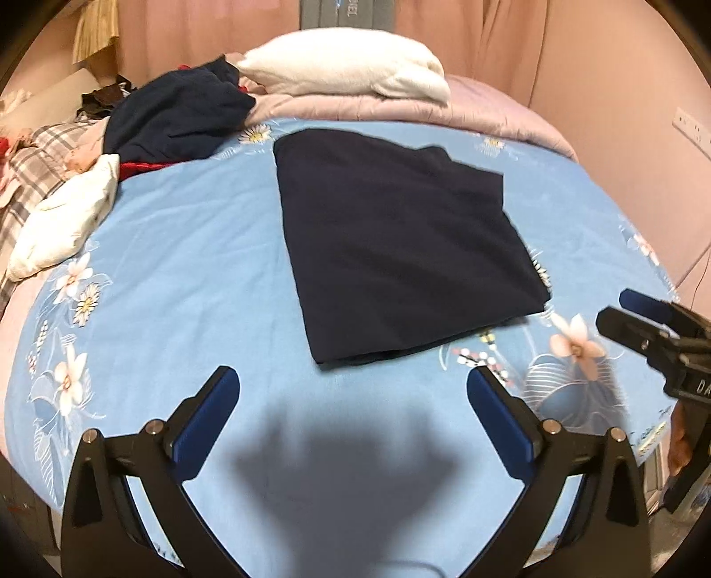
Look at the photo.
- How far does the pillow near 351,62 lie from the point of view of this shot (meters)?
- About 0.469 metres.
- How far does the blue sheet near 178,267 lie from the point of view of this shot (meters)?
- About 0.276 metres.
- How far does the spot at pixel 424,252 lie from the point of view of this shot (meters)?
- About 0.231 metres.
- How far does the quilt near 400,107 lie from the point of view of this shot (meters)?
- About 0.555 metres.
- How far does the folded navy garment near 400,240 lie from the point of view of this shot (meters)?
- About 0.237 metres.
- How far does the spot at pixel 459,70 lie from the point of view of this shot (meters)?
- About 0.948 metres.
